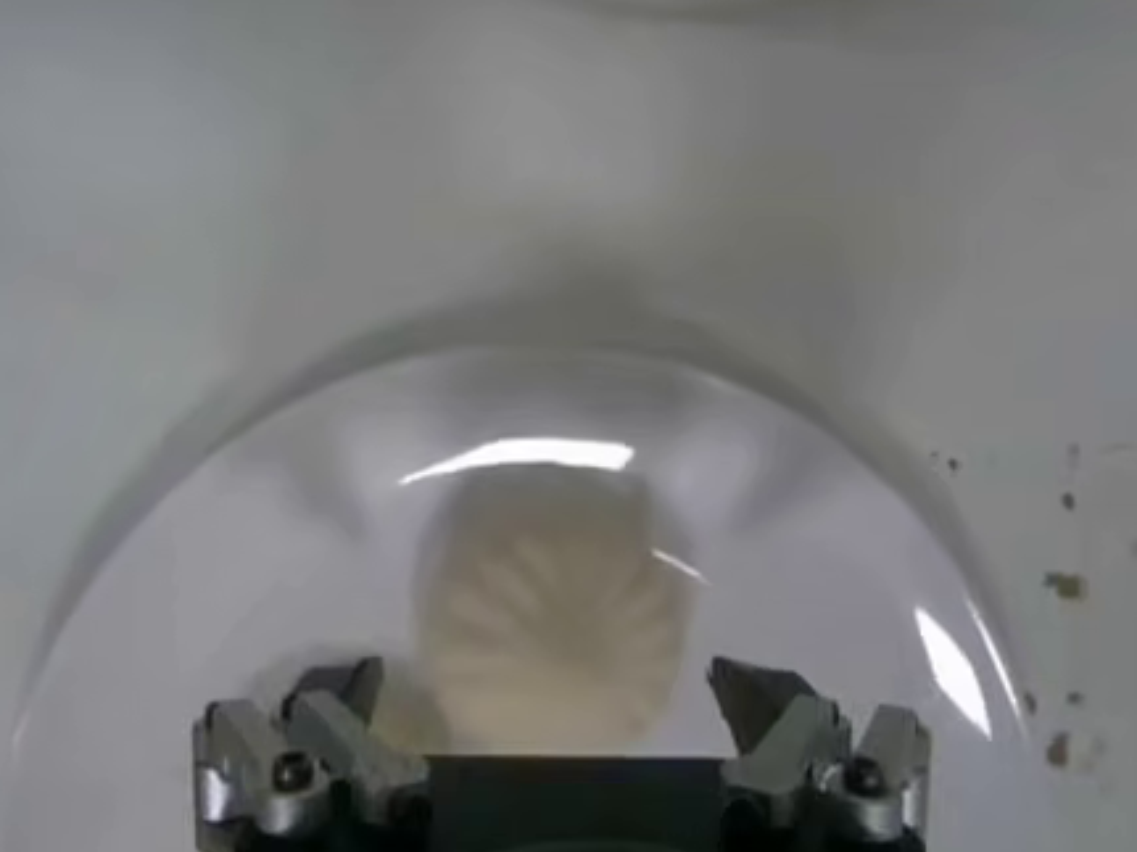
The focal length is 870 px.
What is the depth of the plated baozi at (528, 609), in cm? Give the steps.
Physical size ~ 8.9 cm
Endpoints: (415, 609), (689, 609)
Size in the image = 689 - 415 = 274 px
Distance from the camera = focal length * physical size / size in the image = 870 * 8.9 / 274 = 28.3 cm
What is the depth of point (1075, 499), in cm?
29.8
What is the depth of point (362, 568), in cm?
26.9
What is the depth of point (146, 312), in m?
0.277
